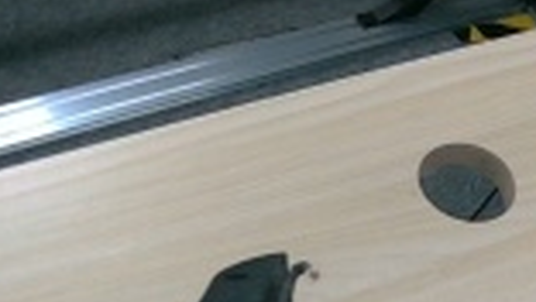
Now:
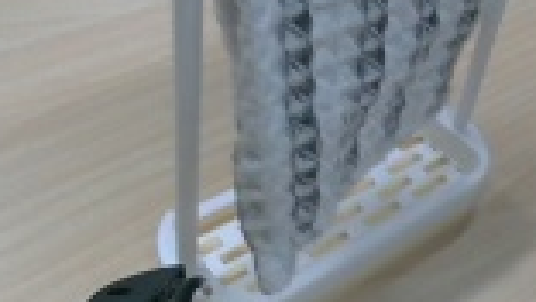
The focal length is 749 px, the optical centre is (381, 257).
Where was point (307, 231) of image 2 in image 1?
out of view
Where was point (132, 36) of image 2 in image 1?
out of view
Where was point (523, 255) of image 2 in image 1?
out of view
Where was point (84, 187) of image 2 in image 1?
out of view
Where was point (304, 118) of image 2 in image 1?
out of view
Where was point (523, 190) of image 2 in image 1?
out of view
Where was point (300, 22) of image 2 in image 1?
out of view
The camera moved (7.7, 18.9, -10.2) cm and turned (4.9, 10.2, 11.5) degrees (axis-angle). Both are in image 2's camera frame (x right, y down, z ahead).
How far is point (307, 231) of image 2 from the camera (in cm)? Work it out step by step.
Match in image 1: out of view, so can't triangulate
Depth by eye ≈ 24.7 cm
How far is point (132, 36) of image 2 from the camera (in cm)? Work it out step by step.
Match in image 1: out of view, so can't triangulate
Depth by eye ≈ 40.6 cm
